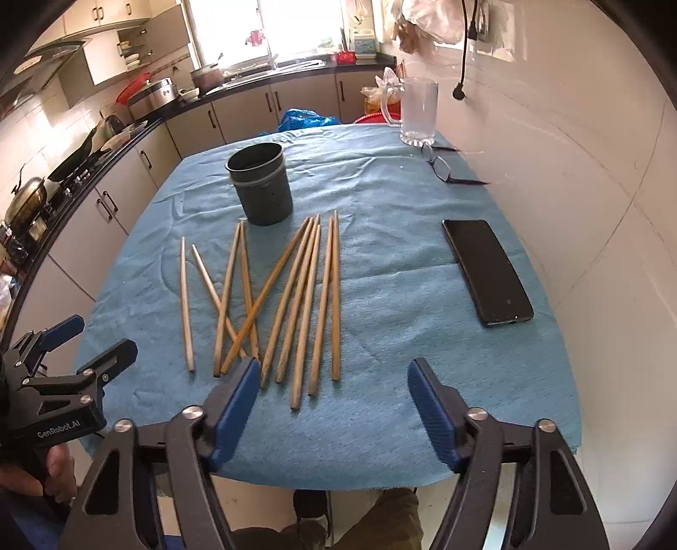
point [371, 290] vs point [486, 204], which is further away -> point [486, 204]
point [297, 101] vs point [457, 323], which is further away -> point [297, 101]
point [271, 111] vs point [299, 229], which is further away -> point [271, 111]
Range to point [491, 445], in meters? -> 0.058
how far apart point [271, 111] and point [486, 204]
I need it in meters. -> 1.393
